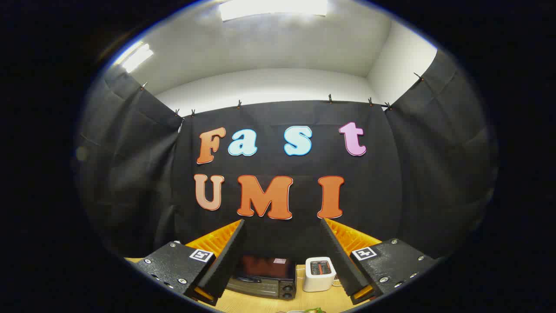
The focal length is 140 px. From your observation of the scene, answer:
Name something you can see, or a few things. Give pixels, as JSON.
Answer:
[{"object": "dark toaster oven", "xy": [263, 278]}, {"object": "small white toaster", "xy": [320, 274]}, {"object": "wooden table", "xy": [264, 304]}]

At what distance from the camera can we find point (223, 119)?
3.578ft

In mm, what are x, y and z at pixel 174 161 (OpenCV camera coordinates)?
(-965, -7, 1005)

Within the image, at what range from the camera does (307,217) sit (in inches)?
29.29

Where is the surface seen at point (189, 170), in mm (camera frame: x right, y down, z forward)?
(-745, 73, 962)

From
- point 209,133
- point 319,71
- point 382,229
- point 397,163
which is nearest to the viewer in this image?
point 382,229

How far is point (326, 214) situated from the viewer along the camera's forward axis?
0.73m

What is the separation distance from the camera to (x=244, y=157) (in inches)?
36.45

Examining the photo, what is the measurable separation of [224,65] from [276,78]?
3.420 ft

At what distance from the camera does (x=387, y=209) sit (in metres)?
0.67

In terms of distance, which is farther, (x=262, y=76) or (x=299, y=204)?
(x=262, y=76)

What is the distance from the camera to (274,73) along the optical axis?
6.486ft

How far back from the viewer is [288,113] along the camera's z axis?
3.310ft

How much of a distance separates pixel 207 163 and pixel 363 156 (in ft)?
3.57

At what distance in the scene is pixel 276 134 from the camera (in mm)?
951

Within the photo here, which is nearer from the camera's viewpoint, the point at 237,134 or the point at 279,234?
the point at 279,234

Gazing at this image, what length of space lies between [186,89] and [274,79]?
75.26 inches

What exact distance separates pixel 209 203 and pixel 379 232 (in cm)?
115.1
